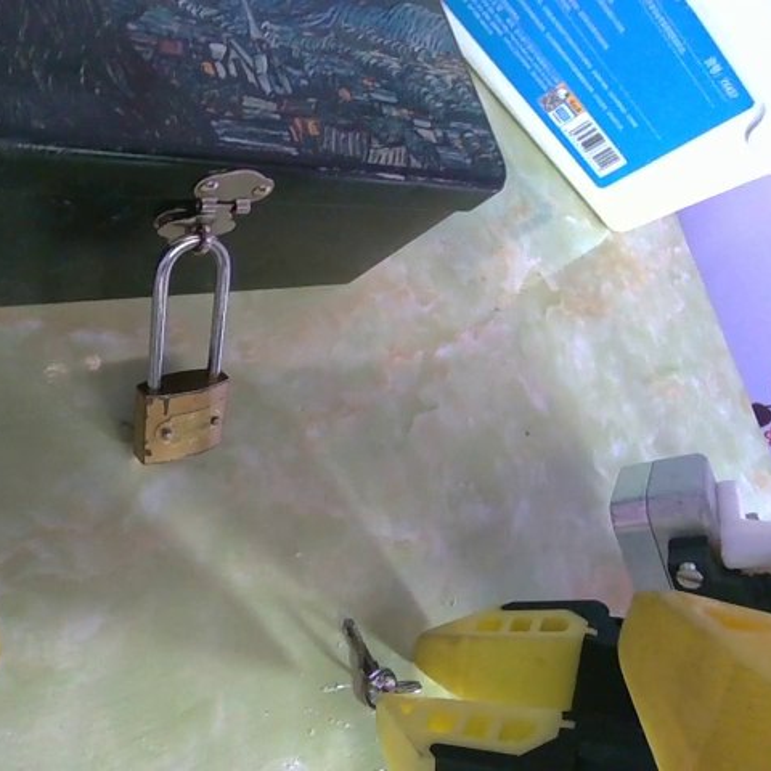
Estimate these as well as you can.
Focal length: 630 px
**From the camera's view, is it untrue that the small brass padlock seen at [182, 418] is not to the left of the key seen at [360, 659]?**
yes

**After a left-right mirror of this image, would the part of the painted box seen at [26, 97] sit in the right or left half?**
right

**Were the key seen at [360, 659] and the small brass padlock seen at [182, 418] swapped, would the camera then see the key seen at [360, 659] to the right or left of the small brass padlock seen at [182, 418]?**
left

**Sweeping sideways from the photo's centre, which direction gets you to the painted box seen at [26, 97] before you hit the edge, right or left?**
left

